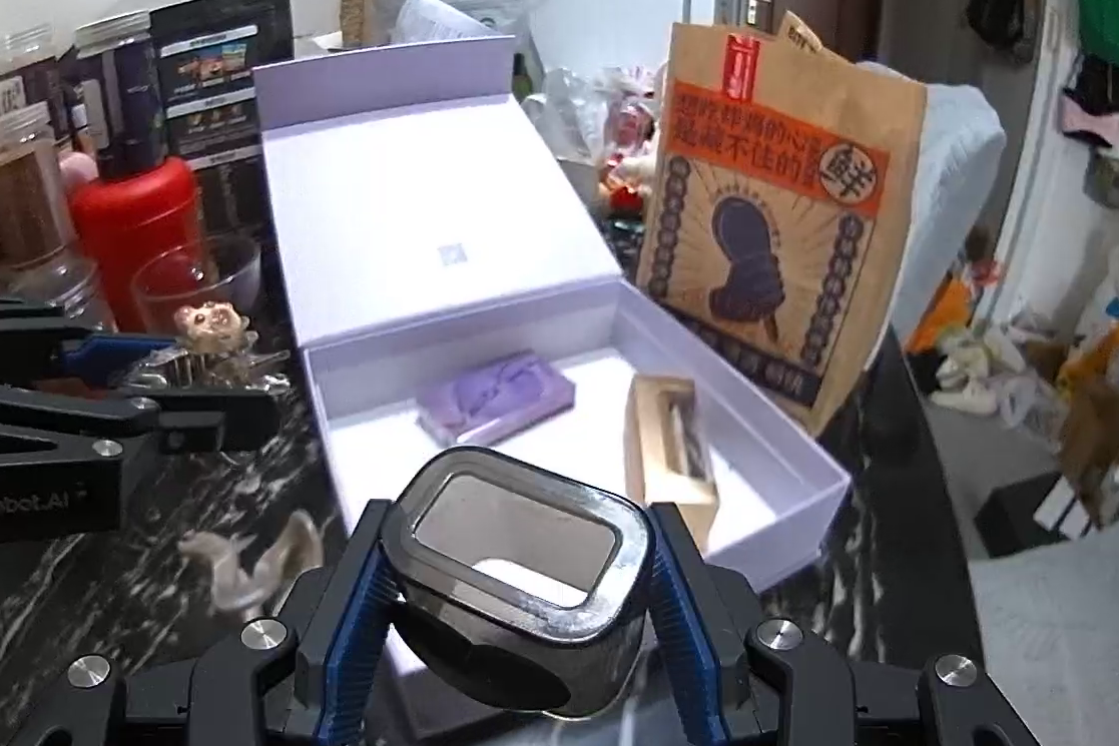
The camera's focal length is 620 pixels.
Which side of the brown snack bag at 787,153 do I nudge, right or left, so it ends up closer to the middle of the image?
right

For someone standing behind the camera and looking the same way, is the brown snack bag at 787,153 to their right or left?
right

